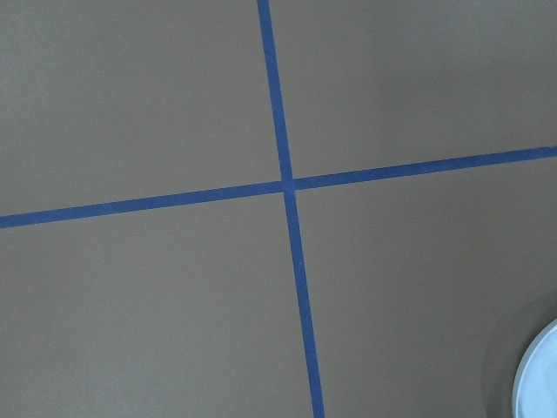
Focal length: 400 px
Give me the depth of the point at (536, 213).
Around 34.7 centimetres.
Looking at this photo, what's the depth of the point at (525, 71)?
Around 34.1 centimetres.
Where along the depth axis is the point at (164, 16), counting from the camera?
Around 33.1 centimetres.
What's the camera's distance to the point at (10, 272)?
Around 33.8 centimetres.
Less than 20 centimetres from the camera: is that where the point at (140, 340) is? Return a boolean.
False
please estimate depth for the point at (175, 50)
Around 33.3 centimetres.
Can you tell how far the point at (84, 316) is from the camera?
Around 34.1 centimetres.
